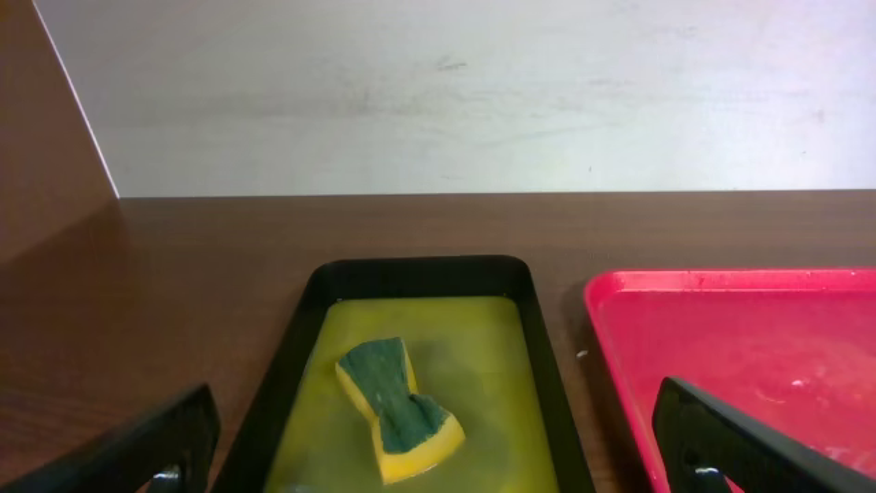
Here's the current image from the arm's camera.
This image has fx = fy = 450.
sideways move to the sponge at 418,436 (millimeters):
12 left
Wrist image vertical direction from the gripper axis for the sponge at 418,436:
down
fingertip-to-red tray at 761,334 lateral offset (millimeters):
256 right
